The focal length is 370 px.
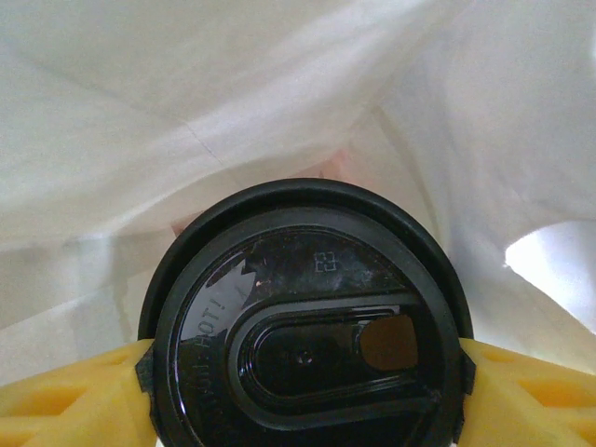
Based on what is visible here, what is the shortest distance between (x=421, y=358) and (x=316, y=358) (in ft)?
0.078

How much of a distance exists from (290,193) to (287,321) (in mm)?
32

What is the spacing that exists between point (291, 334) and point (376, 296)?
0.070 feet

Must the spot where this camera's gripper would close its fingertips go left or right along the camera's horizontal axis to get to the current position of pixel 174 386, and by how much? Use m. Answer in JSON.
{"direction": "left", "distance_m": 0.029}

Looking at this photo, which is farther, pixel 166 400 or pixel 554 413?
pixel 166 400

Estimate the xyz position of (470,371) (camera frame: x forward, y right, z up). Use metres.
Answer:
(0.077, 0.037, -0.031)

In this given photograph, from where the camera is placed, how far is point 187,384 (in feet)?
0.264

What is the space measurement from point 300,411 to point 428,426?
0.028m

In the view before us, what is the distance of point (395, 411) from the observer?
7.9cm

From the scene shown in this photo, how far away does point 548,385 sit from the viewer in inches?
2.74

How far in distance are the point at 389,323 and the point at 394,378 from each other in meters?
0.012

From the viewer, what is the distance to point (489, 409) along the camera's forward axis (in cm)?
7.0

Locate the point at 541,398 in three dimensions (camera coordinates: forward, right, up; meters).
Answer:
(0.070, 0.047, -0.034)

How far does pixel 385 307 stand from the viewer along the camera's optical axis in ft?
0.275

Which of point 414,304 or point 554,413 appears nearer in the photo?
point 554,413

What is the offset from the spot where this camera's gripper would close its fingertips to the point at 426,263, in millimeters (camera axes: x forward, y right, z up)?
(1, 31, 25)

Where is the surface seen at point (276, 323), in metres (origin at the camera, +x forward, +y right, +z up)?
(0.083, -0.005, -0.023)

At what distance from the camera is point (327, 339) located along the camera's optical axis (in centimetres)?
8.3

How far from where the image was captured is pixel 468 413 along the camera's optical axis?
0.260ft

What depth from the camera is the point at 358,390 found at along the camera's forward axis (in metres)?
0.081

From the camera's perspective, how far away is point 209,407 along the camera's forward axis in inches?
3.14

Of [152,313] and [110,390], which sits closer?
[110,390]

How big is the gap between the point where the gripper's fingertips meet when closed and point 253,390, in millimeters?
17
